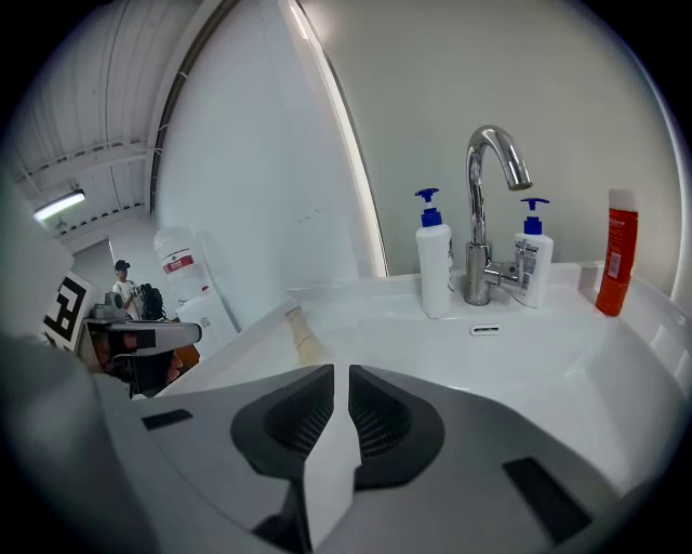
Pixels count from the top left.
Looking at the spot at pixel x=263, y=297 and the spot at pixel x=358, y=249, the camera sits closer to the spot at pixel x=358, y=249.
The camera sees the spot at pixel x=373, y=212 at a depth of 46 cm.
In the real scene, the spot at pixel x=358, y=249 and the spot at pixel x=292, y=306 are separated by 26 cm, point to point.
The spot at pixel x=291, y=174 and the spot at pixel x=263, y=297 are 52 cm apart.
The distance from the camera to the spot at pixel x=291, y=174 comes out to 40 cm.
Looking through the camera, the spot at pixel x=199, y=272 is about 83 cm away.
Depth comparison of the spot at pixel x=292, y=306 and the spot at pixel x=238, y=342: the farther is the spot at pixel x=292, y=306.
